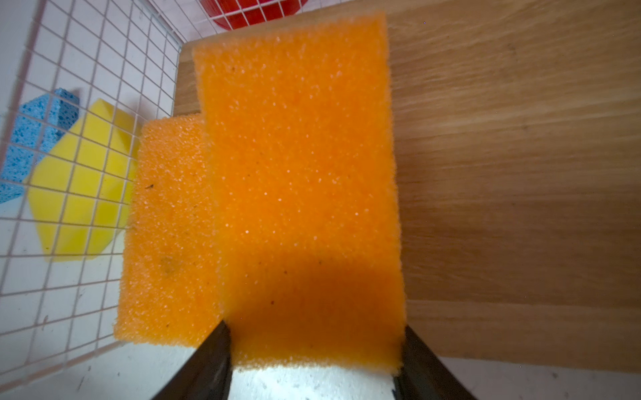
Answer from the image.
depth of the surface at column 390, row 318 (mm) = 76
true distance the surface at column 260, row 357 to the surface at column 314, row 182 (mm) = 63
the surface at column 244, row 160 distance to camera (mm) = 81
